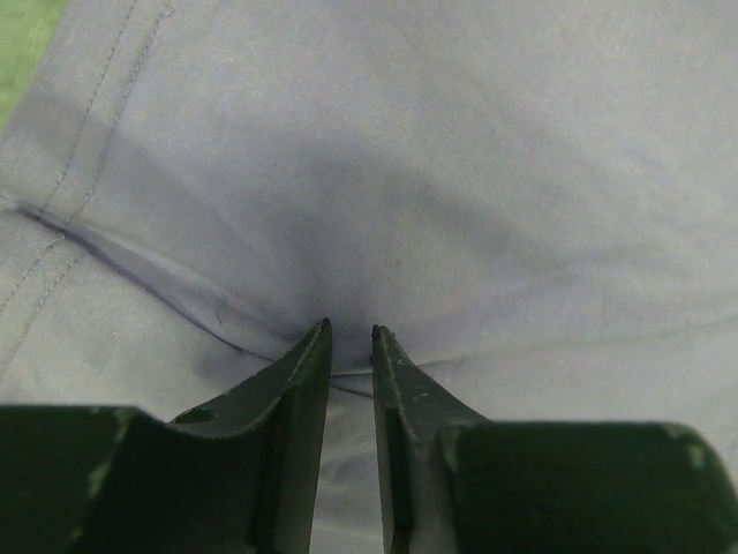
The z-distance from the camera to pixel <725, 154> is 18 cm.
In this photo, of pixel <671, 384> and pixel <653, 174>, the more distant one is pixel <671, 384>.
Pixel <685, 133> has a depth from the camera of 17 cm.
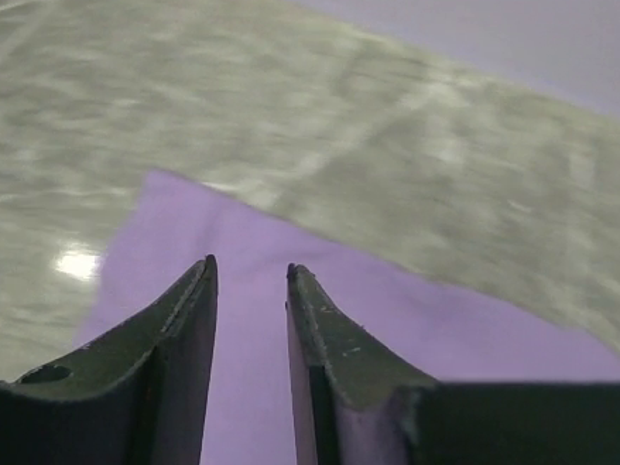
The z-distance from the camera to pixel <106, 184> is 38 cm.
In this photo, of pixel <370, 60> and pixel <16, 365>, the more distant one is pixel <370, 60>.
Pixel <168, 231> has a depth from the camera of 38 cm.
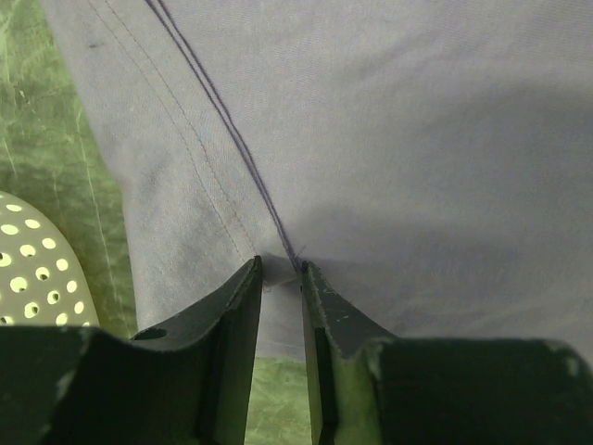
The z-distance from the camera to pixel <397, 19> is 12 cm.
In this photo, of pixel <258, 375> and pixel <423, 259>, the more distant one is pixel <258, 375>.
Pixel <423, 24> has a depth from the camera of 12 cm.
